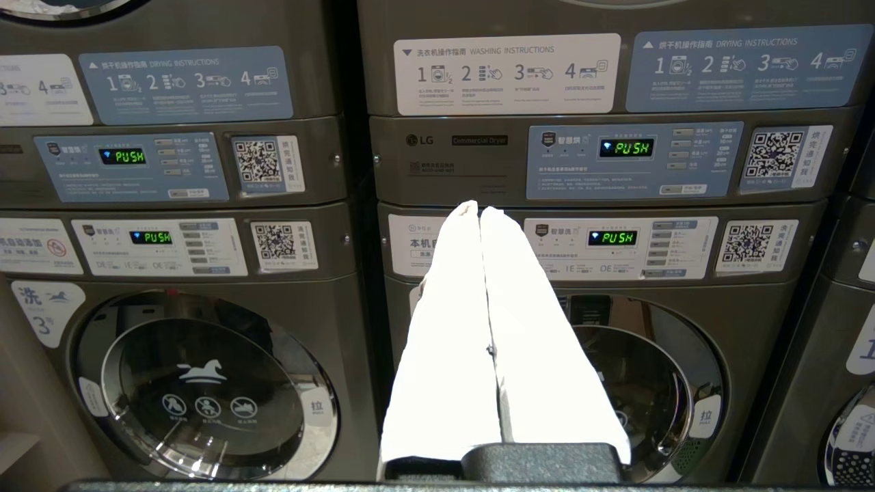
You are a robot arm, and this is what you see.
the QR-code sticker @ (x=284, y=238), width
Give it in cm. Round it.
Around 9 centimeters.

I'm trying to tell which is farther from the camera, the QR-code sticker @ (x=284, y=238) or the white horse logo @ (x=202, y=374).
The white horse logo.

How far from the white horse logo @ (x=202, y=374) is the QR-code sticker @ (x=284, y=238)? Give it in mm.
Around 378 millimeters.

